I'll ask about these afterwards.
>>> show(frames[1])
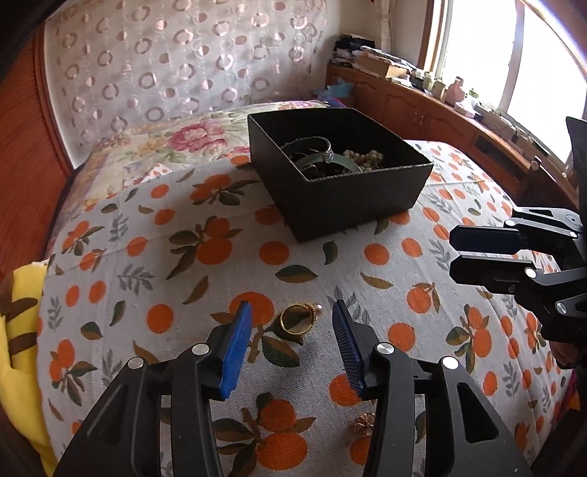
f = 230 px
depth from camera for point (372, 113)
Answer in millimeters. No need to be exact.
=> It's about 1471 millimeters away.
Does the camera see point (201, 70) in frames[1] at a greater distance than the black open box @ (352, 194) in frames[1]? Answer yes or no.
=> Yes.
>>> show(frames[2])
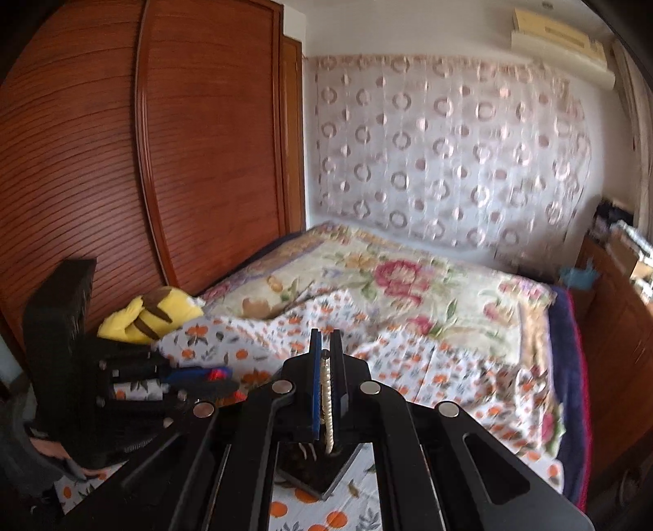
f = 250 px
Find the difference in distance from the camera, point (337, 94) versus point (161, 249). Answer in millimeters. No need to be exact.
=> By about 924 millimeters.
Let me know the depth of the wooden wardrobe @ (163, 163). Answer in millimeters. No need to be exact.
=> Maybe 684 millimeters.
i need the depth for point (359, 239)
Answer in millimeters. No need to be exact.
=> Approximately 1337 millimeters.
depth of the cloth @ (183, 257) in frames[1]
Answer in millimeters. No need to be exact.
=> Roughly 154 millimeters.
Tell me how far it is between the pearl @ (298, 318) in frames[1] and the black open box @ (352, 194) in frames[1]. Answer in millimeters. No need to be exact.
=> 88 millimeters or so.
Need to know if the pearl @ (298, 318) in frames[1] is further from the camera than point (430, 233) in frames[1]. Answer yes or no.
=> No.
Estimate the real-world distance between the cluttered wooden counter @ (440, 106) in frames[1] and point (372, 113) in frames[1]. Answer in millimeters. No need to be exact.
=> About 632 millimeters apart.
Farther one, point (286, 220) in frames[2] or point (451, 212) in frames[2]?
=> The farther one is point (451, 212) in frames[2].
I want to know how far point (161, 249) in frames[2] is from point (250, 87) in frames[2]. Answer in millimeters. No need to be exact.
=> Just about 805 millimeters.
